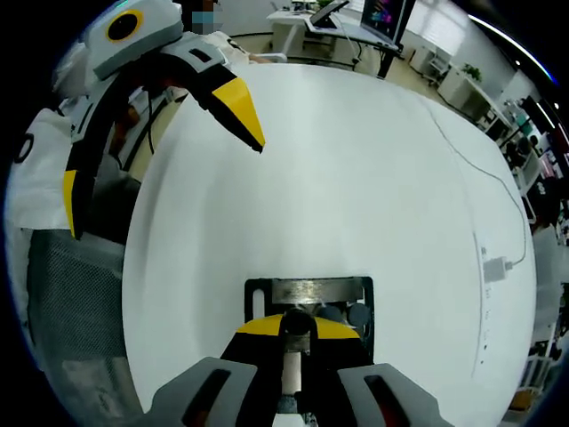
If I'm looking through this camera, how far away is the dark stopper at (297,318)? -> 112 mm
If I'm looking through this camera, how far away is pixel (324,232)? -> 209 mm
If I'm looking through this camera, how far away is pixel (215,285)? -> 181 mm
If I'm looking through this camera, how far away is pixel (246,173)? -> 227 mm
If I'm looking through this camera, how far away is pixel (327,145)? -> 252 mm
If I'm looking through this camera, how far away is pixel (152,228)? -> 194 mm
